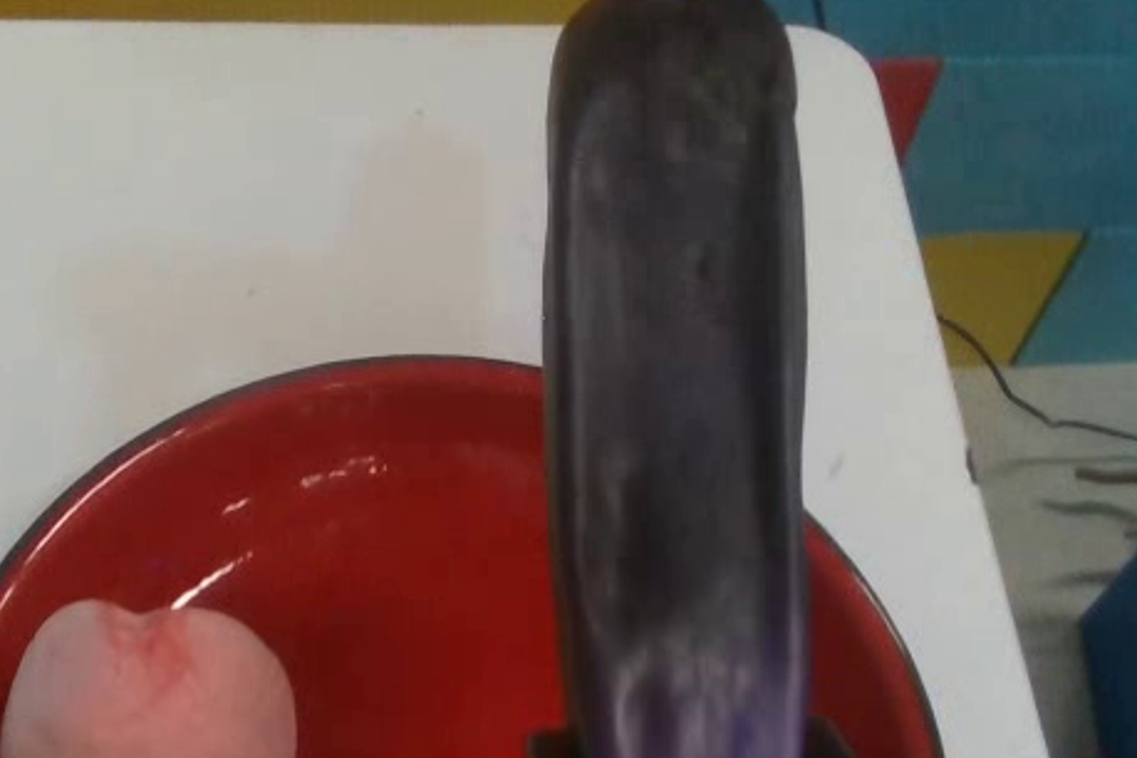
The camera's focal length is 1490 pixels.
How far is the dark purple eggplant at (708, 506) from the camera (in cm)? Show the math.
Real size: about 3.0 cm
Edges: (552, 508), (802, 505)
Size in pixels = sqrt((802 - 552)^2 + (508 - 505)^2) = 250 px
Depth = focal length * real size / size in pixels = 1490 * 3.0 / 250 = 17.9 cm
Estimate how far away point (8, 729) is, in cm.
34.6
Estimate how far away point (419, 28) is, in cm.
53.3
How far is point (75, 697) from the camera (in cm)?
33.5
